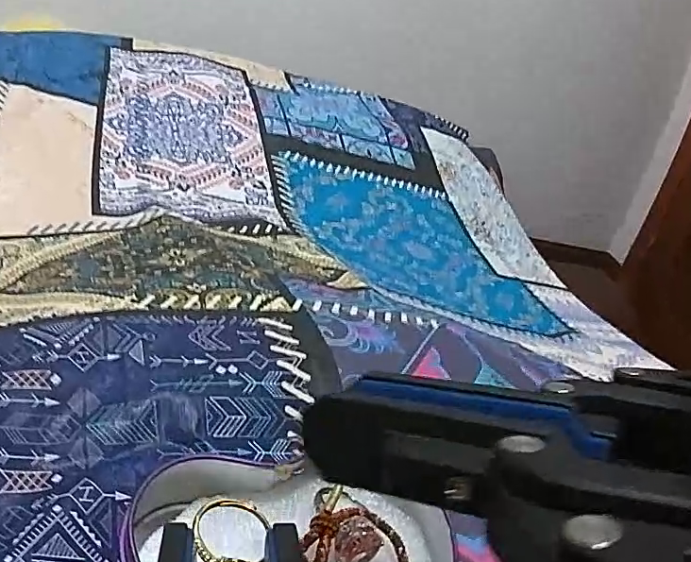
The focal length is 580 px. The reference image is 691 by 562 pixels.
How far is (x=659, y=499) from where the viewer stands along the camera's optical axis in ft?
0.215

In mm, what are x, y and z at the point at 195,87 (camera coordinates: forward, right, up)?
(619, -158, 224)

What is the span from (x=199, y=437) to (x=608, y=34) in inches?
76.34

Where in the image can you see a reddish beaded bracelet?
(360, 544)

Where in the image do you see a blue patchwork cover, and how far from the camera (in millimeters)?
(7,505), 146 millimeters

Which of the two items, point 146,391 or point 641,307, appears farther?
point 641,307

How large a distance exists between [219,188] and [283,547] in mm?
449

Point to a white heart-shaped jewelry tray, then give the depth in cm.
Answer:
[421, 544], 16.5 cm

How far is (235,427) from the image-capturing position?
20.0 centimetres

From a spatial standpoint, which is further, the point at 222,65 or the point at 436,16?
the point at 436,16

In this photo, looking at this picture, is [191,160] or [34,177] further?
[191,160]

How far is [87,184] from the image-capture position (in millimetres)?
449

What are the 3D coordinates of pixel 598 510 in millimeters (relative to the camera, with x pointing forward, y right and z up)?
(69, 36, -29)

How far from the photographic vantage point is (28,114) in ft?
1.538

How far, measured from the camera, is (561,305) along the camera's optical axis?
1.952 ft

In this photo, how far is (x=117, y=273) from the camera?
29.5 centimetres

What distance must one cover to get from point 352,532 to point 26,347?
139 millimetres

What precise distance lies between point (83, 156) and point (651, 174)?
2144 millimetres

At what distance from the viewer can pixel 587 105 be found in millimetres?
1784

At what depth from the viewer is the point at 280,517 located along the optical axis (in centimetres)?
16.4
